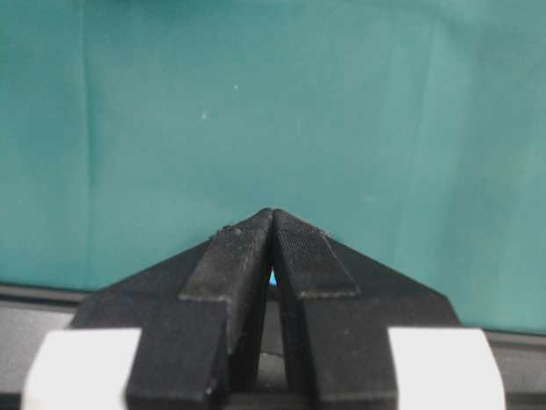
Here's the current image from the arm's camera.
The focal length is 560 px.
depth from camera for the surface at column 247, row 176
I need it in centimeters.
42.0 cm
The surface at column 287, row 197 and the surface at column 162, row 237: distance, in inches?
4.0 in
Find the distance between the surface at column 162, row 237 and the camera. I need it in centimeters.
43.4 cm
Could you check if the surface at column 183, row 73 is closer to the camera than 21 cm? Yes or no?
No
